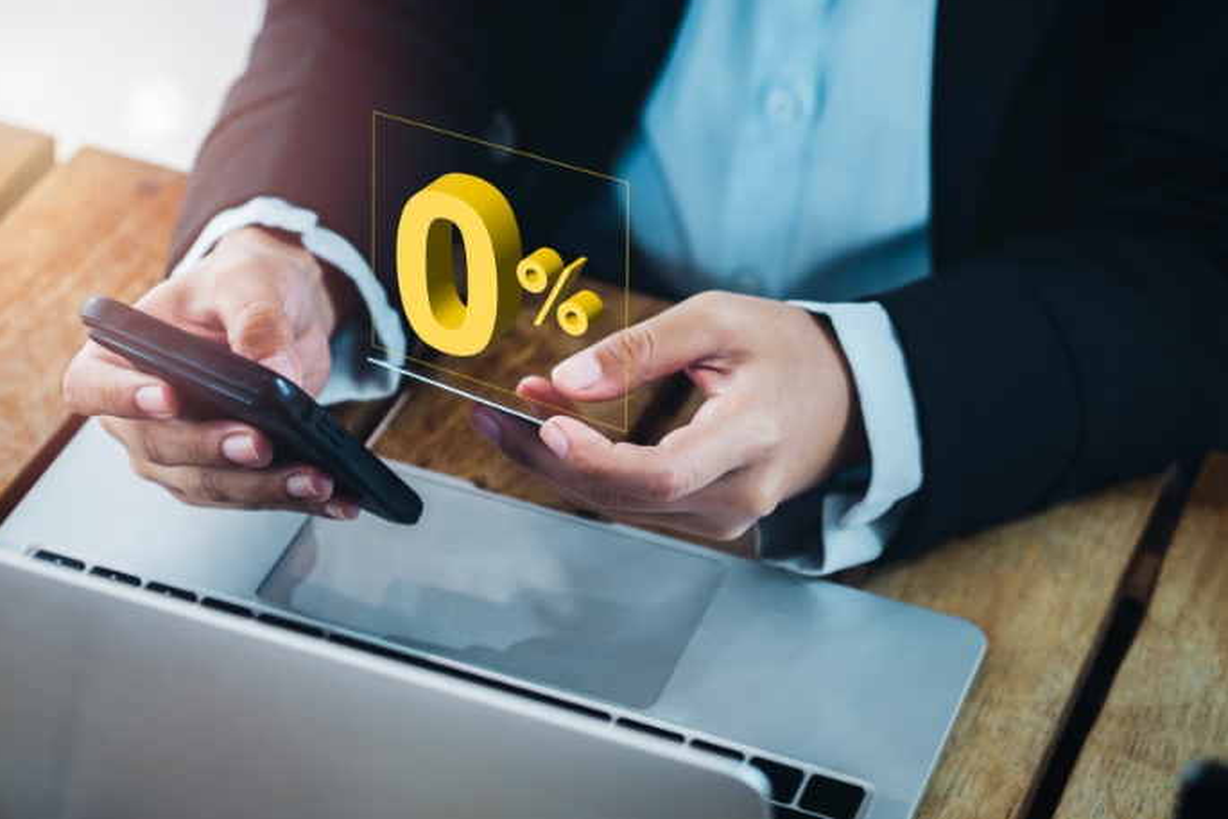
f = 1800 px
| the white shirt cuff located at (x=893, y=459) observed depth (cm) | 61.3 |
| the black smartphone camera distance (cm) | 51.8 |
| estimated depth of the laptop trackpad (cm) | 59.2 |
| the spot at pixel (x=1225, y=439) depth value (cm) | 67.7 |
| estimated depth of the spot at pixel (x=506, y=181) (cm) | 51.7 |
